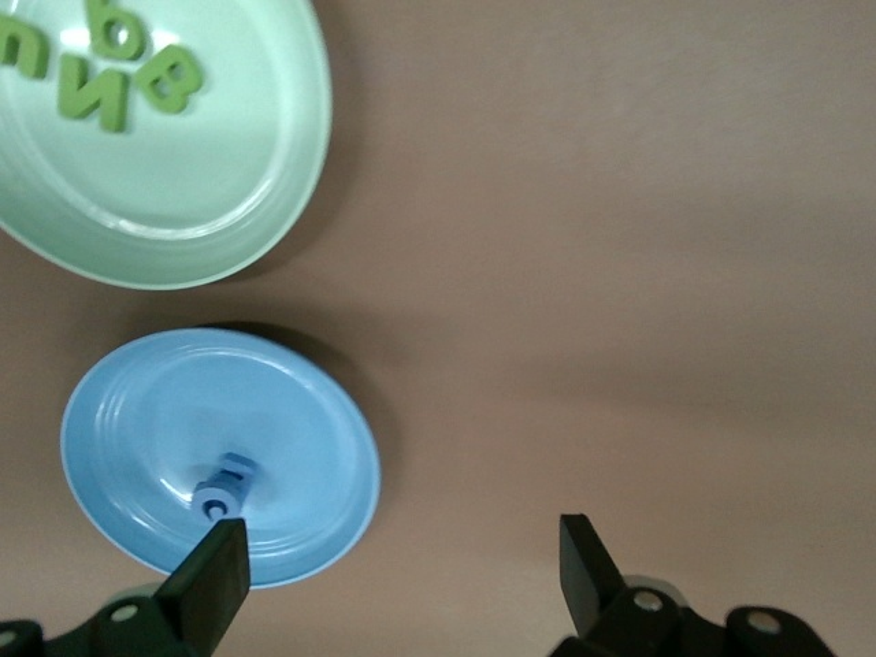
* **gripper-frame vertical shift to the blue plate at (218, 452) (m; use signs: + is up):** -0.041
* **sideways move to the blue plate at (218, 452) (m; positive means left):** 0.133
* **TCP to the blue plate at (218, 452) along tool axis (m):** 0.179
